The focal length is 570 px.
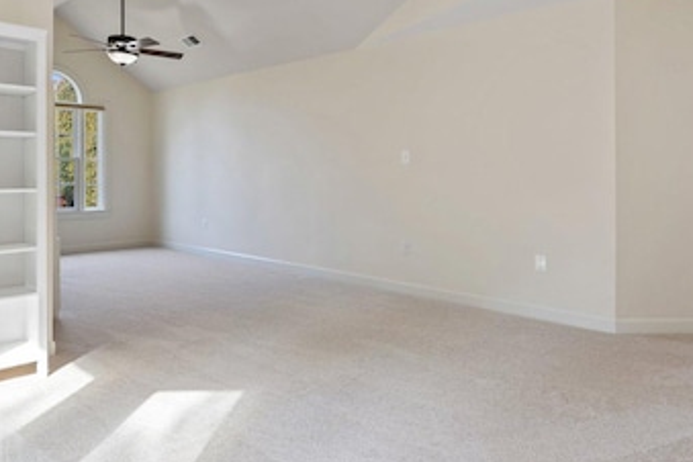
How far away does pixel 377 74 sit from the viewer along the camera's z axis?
5757 millimetres

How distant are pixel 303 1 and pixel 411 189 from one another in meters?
2.14

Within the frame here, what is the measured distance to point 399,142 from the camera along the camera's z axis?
5646 mm

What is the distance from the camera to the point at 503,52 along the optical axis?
15.4ft

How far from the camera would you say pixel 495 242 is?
195 inches

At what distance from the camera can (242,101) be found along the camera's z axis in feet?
24.3

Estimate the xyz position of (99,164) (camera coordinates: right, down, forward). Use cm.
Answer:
(-379, -104, 865)

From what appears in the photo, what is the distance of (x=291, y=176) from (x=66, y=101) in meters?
4.01

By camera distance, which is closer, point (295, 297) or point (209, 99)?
point (295, 297)

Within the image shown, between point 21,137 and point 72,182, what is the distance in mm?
5609

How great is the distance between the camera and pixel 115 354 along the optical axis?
3743mm

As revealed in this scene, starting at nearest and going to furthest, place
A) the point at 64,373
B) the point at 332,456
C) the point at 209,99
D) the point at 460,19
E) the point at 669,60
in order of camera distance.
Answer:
1. the point at 332,456
2. the point at 64,373
3. the point at 669,60
4. the point at 460,19
5. the point at 209,99

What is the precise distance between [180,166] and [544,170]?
5.74m

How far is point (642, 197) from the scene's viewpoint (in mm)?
4209

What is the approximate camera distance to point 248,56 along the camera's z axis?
687 centimetres

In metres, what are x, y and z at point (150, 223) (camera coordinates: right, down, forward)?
(-3.17, -0.14, 9.19)

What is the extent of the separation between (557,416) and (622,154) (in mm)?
2210

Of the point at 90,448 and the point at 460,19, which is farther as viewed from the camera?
the point at 460,19

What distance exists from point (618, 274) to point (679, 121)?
1204 mm

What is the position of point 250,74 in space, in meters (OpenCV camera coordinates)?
(-1.24, -2.04, 7.22)

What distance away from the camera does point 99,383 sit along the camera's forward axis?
10.7 ft

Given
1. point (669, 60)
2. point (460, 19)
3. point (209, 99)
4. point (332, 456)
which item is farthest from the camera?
point (209, 99)

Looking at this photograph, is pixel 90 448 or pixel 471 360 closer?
pixel 90 448
